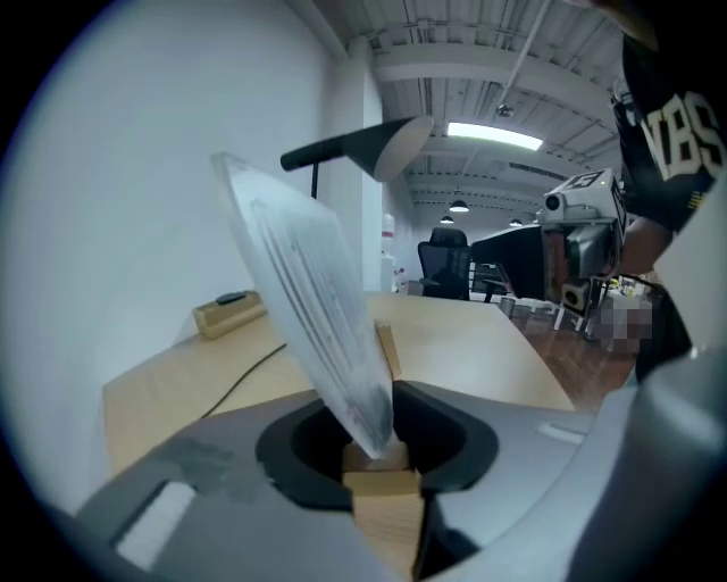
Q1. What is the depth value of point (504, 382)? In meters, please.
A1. It's 0.275 m away.

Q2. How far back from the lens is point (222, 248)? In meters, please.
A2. Depth: 0.493 m.

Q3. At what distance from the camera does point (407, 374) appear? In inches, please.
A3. Depth: 12.7 in.

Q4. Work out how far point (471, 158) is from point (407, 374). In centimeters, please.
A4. I get 369.0 cm.

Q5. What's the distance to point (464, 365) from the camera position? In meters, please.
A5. 0.339 m from the camera.

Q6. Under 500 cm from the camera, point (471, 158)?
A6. Yes.

